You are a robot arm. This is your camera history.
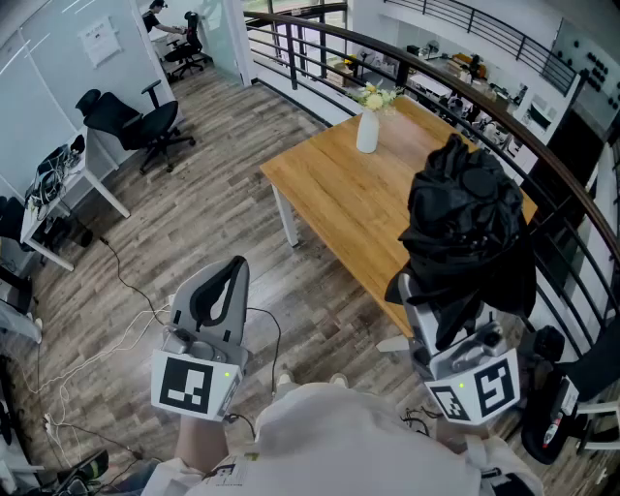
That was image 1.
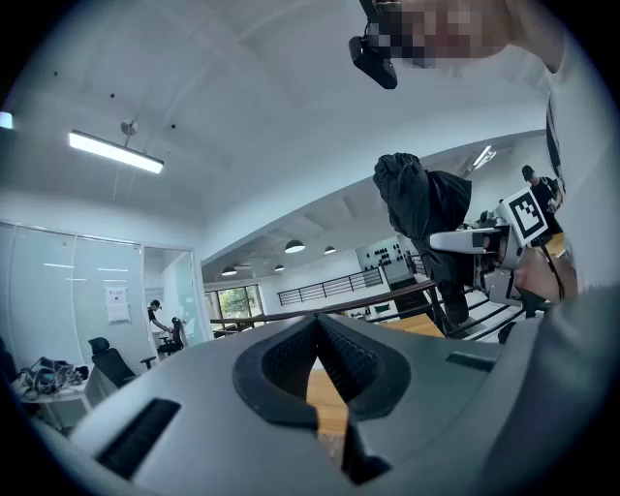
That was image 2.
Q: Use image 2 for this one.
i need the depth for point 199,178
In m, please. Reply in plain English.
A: Relative to the camera, point 199,178 sits at a depth of 2.18 m.
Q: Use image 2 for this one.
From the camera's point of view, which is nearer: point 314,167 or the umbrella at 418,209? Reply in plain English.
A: Comparing how far point 314,167 and the umbrella at 418,209 are from the camera, the nearer is the umbrella at 418,209.
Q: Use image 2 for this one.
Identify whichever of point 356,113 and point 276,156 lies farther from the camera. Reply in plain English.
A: Comparing point 276,156 and point 356,113, the more distant object is point 276,156.
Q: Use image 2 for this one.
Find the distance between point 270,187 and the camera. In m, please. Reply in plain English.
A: As far as I can tell, point 270,187 is 1.95 m from the camera.
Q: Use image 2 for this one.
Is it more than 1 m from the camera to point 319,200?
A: Yes
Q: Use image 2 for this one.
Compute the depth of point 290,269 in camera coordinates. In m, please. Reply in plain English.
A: The camera sees point 290,269 at a depth of 8.96 m.
